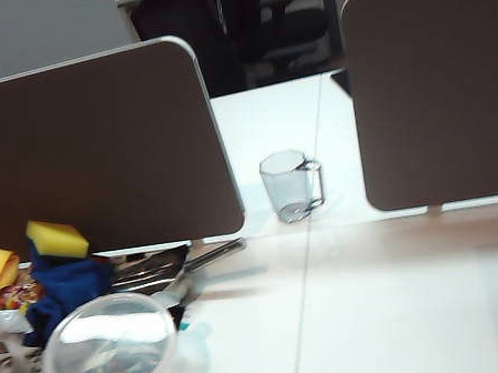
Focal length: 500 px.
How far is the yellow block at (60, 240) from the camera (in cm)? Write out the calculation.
Real size ≈ 9.4 cm
Opposite edges: (28, 237), (88, 244)
Apparent size = √((88 − 28)² + (244 − 237)²) = 60 px
Depth = focal length × real size ÷ apparent size = 500 × 9.4 ÷ 60 = 78.3 cm
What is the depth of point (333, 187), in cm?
95.4
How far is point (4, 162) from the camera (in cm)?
80.3
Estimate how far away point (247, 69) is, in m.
2.83
